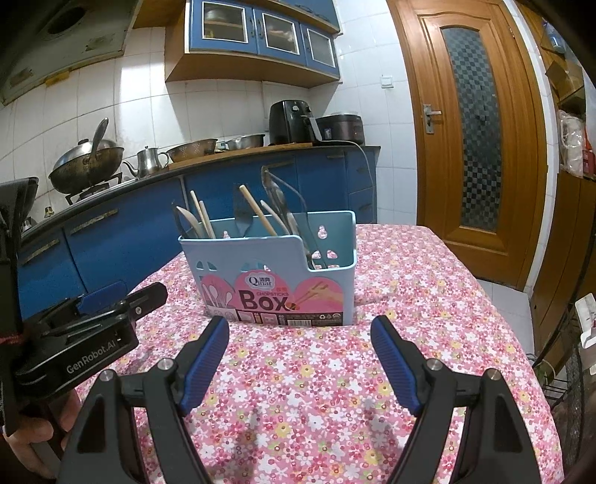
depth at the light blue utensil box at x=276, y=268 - 215 mm
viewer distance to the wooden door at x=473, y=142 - 868 mm
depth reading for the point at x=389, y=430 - 121 mm
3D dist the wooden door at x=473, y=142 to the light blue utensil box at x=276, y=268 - 1364 mm
